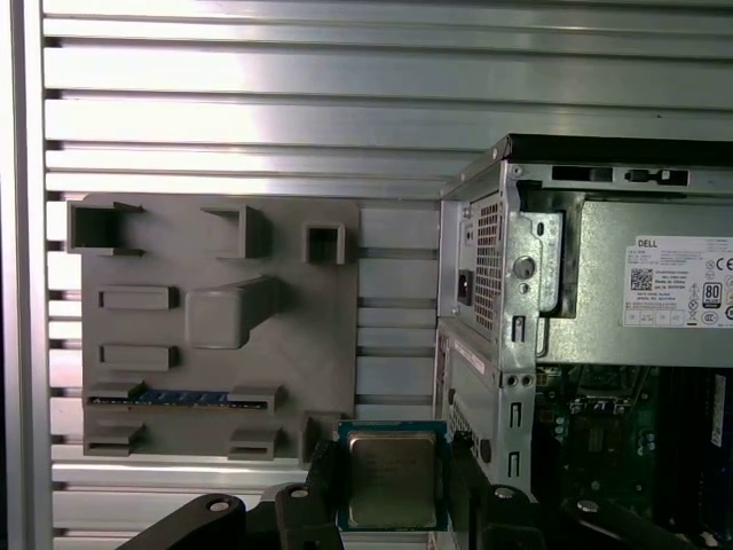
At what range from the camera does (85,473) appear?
37.4 centimetres

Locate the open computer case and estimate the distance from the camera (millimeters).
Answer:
[504, 298], 195 millimeters

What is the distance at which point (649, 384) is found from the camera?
0.356 metres

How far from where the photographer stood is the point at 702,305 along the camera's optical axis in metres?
0.210

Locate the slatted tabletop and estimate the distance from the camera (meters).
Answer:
(288, 103), 0.358 meters

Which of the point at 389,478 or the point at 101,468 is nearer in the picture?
the point at 389,478

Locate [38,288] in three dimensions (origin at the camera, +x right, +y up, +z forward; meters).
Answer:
(-0.265, -0.006, 0.364)

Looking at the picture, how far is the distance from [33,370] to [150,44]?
281 millimetres

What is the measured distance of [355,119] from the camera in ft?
1.177

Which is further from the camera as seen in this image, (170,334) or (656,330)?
(170,334)

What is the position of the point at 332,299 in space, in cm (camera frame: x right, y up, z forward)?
(-2.5, -1.5, 36.1)

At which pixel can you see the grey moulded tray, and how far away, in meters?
[333,322], 0.363 meters

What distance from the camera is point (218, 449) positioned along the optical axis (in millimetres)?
367

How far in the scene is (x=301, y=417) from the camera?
36.6cm

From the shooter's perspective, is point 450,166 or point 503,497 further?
point 450,166

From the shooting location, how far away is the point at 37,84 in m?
0.354

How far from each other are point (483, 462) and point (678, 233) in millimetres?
141

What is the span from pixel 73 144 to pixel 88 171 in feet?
0.080

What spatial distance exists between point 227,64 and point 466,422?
1.039ft

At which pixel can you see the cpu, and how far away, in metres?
(392, 482), 0.151 metres

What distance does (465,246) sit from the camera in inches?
13.17
